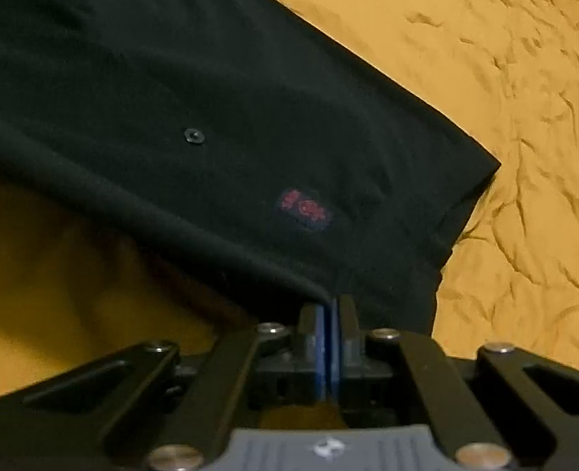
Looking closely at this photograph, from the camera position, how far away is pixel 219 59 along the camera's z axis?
34.9 cm

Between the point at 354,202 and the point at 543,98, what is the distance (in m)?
0.45

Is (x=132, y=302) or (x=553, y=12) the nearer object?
(x=132, y=302)

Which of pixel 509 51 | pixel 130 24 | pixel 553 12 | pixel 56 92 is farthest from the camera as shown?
pixel 553 12

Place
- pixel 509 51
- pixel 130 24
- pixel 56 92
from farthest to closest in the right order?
pixel 509 51, pixel 130 24, pixel 56 92

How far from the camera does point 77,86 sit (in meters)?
0.28

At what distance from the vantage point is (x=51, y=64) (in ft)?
0.90

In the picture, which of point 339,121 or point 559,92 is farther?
point 559,92

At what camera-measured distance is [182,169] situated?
0.897ft

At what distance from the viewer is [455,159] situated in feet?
1.33

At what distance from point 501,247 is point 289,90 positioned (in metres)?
0.20

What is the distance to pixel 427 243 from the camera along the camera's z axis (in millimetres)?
333

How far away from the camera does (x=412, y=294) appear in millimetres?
289

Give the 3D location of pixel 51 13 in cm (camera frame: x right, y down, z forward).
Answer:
(-16.0, -14.0, 29.5)

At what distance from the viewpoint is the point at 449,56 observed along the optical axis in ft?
1.80

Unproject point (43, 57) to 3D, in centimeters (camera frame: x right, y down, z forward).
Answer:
(-15.0, -10.3, 27.6)

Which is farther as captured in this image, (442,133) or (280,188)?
(442,133)

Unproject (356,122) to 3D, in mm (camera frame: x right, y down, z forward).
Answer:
(48, -81, 369)

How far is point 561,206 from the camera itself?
1.461 ft

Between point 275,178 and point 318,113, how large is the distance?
0.08m

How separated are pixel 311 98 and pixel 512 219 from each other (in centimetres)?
19.4

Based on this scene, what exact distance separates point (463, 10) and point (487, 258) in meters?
0.50

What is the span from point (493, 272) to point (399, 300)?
11.2cm
